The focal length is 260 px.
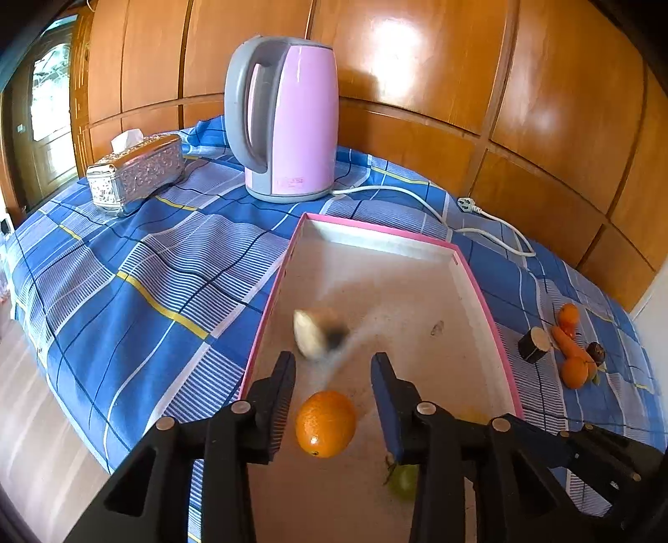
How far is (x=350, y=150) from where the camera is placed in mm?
458

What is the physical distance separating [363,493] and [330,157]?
39.1cm

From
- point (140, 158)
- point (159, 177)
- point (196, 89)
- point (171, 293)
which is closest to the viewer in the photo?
point (171, 293)

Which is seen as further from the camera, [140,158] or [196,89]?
[196,89]

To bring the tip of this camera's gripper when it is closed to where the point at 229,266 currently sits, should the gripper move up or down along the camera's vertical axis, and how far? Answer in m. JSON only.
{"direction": "up", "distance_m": 0.059}

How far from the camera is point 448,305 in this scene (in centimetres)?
24.3

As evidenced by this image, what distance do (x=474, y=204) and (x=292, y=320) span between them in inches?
18.15

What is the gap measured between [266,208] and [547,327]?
428 millimetres

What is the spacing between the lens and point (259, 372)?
0.152 meters

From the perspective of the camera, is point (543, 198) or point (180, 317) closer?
point (180, 317)

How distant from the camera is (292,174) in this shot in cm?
32.2

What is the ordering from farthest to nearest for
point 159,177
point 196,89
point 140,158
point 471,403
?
point 196,89, point 159,177, point 140,158, point 471,403

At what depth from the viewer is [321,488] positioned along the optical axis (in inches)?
4.56

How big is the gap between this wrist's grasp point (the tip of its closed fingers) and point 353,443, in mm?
62

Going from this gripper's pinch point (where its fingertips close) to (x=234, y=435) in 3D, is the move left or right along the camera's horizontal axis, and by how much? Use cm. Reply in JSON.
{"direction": "left", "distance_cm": 2.9}

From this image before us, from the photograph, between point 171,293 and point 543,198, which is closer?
point 171,293

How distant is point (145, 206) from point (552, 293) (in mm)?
683

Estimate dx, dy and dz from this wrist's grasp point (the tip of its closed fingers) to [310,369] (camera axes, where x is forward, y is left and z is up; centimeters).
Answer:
(4.3, 1.5, -2.0)

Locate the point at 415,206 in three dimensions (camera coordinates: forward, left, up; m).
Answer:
(0.399, -0.140, 0.142)

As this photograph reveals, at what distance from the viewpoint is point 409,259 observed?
0.286 meters

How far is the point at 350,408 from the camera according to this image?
0.439 feet

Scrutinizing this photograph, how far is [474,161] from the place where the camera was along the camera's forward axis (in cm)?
41.1

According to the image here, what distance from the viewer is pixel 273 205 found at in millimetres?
339

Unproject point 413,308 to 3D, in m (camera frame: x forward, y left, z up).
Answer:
(0.232, -0.077, -0.017)

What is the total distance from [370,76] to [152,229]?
466mm

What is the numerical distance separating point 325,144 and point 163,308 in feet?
0.946

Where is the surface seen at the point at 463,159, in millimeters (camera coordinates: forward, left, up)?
(418, -265, 263)
